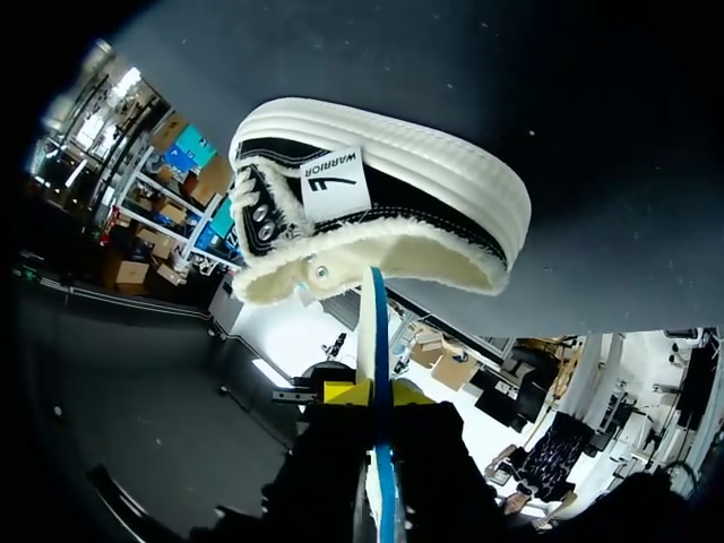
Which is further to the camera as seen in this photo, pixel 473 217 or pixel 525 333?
pixel 525 333

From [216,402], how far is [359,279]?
3.73 m

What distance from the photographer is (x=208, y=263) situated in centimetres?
265.6

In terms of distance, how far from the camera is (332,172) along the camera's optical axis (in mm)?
106

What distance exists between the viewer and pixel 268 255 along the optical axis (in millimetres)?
110

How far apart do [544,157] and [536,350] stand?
8.045ft

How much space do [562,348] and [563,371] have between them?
270 mm

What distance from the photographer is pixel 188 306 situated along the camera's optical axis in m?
2.97

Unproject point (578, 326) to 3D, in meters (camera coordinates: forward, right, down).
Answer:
(0.167, 0.195, 0.037)

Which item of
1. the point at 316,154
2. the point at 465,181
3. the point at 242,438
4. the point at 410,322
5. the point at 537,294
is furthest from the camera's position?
the point at 242,438

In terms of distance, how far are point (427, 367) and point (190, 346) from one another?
3.45m

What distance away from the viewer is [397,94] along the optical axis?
84 mm

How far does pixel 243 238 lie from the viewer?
4.74 inches

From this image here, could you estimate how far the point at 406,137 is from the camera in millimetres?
98

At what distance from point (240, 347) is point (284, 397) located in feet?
13.06

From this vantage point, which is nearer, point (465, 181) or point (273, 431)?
point (465, 181)

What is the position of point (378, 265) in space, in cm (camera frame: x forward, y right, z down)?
(16.8, 0.1, -1.6)

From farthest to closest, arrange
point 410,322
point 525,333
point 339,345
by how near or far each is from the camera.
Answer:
point 339,345 → point 410,322 → point 525,333

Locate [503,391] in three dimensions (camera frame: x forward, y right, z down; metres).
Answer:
(2.687, 1.721, 1.406)

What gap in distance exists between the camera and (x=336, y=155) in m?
0.11

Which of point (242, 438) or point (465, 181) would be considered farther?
point (242, 438)

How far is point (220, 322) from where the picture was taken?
3.37 metres

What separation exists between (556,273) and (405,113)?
0.14 m
